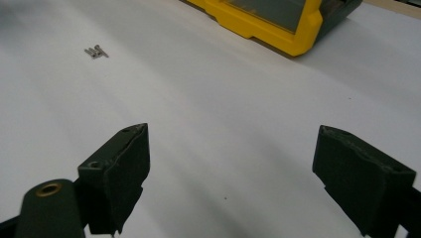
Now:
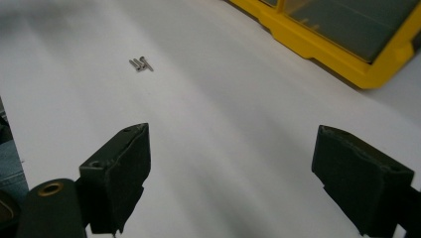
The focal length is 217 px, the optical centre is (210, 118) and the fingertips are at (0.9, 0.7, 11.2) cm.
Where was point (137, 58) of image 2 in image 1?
[92, 46]
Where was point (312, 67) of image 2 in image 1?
[253, 45]
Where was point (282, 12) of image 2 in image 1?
[223, 1]
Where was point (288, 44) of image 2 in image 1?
[232, 27]
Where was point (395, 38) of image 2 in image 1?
[305, 6]
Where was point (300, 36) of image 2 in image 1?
[240, 18]
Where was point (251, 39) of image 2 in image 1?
[200, 26]
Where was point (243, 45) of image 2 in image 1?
[192, 31]
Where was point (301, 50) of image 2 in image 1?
[242, 31]
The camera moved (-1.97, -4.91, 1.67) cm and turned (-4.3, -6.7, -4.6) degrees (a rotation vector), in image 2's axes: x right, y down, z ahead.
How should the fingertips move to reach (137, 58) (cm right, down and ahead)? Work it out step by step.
Match in image 1: (92, 46)
Lens distortion: small
Without the rotation = (92, 46) rotated by (4.3, 6.7, 4.6) degrees = (127, 24)
Shift in y = 24 − 58 = -34 px
Pixels from centre = 24 − 118 = -94 px
Depth = (focal length × move down − pixels from centre × move ahead) / shift = (217 × (-4.91) − (-94) × 1.67) / (-34) = (-1065.47 − (-156.98)) / (-34) = -908.49 / (-34) = 26.7 cm
Right of the camera ≈ -9.0 cm
Down from the camera ≈ -7.5 cm
Offset = (right, down, depth) − fingertips = (-9.0, -7.5, 26.7) − (0.9, 0.7, 11.2) = (-9.9, -8.2, 15.5) cm
If I closed now, would that point be between the fingertips? no
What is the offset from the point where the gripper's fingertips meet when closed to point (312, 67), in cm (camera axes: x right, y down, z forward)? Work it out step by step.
Match in image 1: (253, 45)
Lens distortion: small
Without the rotation = (253, 45) rotated by (4.3, 6.7, 4.6) degrees = (289, 29)
Shift in y = 29 − 67 = -38 px
Pixels from centre = 29 − 118 = -89 px
Depth = (focal length × move down − pixels from centre × move ahead) / shift = (217 × (-4.91) − (-89) × 1.67) / (-38) = (-1065.47 − (-148.63)) / (-38) = -916.84 / (-38) = 24.1 cm
Right of the camera = (x − centre x) × depth / focal length = (312 − 210) × 24.1 / 217 = 11.3 cm
Down from the camera = (y − centre y) × depth / focal length = (67 − 118) × 24.1 / 217 = -5.7 cm
Offset = (right, down, depth) − fingertips = (11.3, -5.7, 24.1) − (0.9, 0.7, 11.2) = (10.4, -6.4, 12.9) cm
If I closed now, would that point be between the fingertips? no
